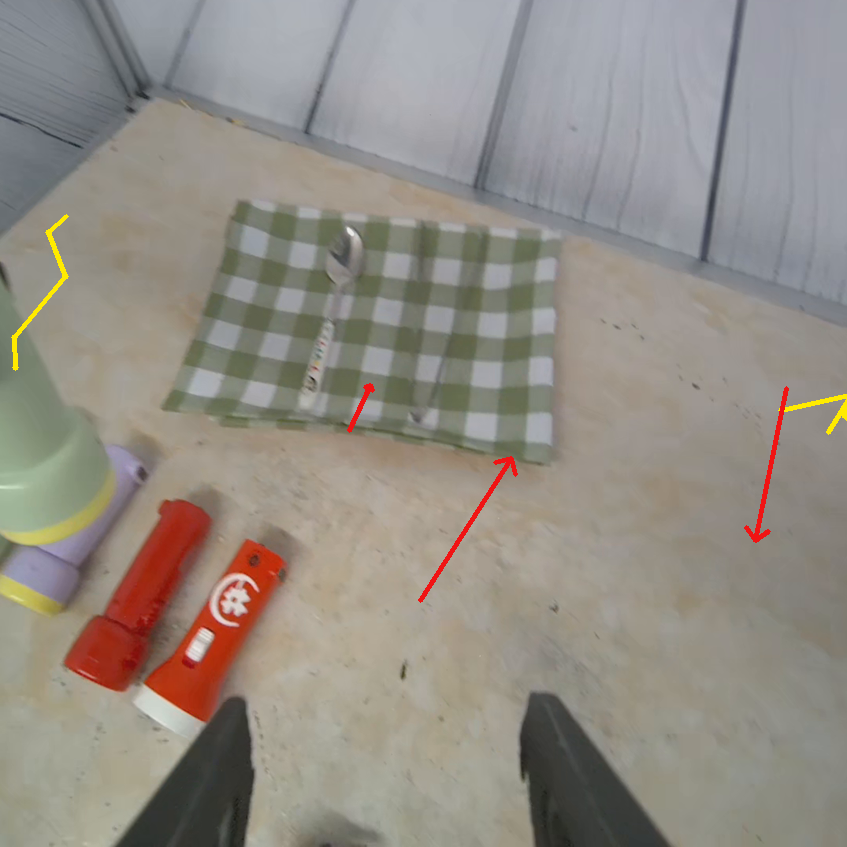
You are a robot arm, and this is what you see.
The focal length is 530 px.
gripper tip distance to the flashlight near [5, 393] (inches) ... 5.9
